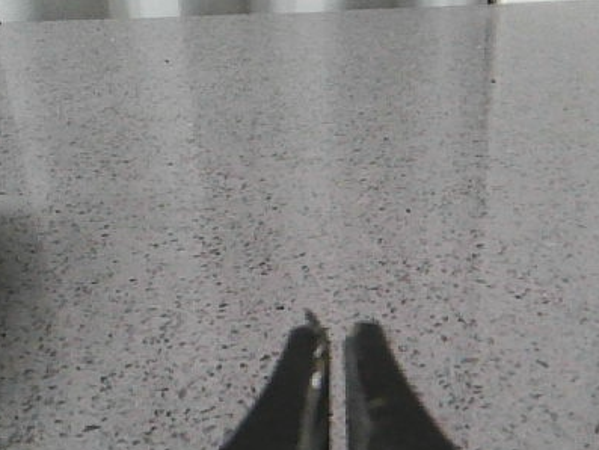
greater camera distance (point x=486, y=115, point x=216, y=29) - Point x=216, y=29.
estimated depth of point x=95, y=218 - 32.9cm.
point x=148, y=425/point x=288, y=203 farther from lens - Point x=288, y=203.
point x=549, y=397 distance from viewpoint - 22.1cm.
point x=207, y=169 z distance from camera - 36.8cm.
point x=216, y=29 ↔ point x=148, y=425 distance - 43.8cm.
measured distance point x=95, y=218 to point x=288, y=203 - 8.5cm.
